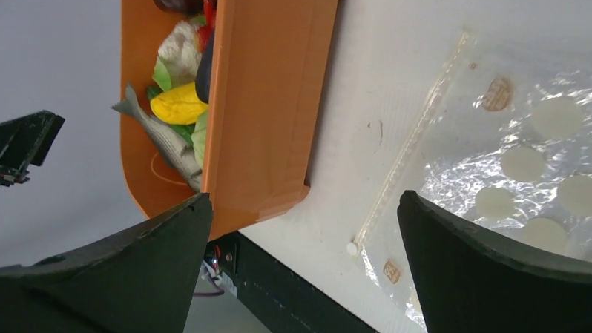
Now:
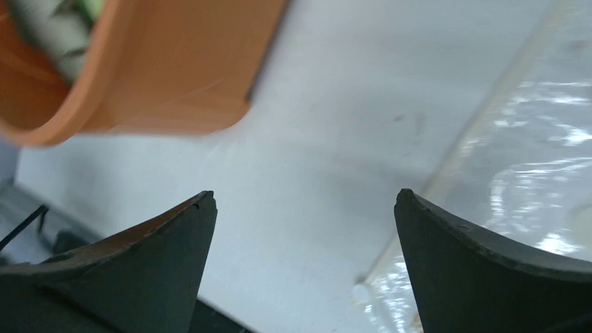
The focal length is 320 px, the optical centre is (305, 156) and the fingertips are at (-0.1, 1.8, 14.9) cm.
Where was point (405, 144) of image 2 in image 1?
[373, 146]
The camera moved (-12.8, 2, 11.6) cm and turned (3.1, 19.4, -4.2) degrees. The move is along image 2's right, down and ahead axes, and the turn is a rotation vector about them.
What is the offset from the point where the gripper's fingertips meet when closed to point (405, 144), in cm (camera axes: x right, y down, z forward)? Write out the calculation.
Match in image 1: (373, 146)
Lens distortion: small
Corrected for the turn = (373, 146) rotated by (-3.1, -19.4, 4.2) degrees = (263, 164)
Disparity in x = 263 - 405 = -142 px
Pixels from centre = 263 - 305 = -42 px
Depth = (focal length * move right - pixels from centre * move ahead) / disparity = (320 * (-12.8) - (-42) * 11.6) / (-142) = (-4096 - (-487.2)) / (-142) = -3608.8 / (-142) = 25.4 cm
Right of the camera = (x - centre x) * depth / focal length = (405 - 305) * 25.4 / 320 = 7.9 cm
Down from the camera = (y - centre y) * depth / focal length = (144 - 156) * 25.4 / 320 = -1.0 cm
Offset = (right, down, depth) - fingertips = (7.9, -1.0, 25.4) - (-0.1, 1.8, 14.9) = (8.0, -2.8, 10.5) cm
Between the fingers? no
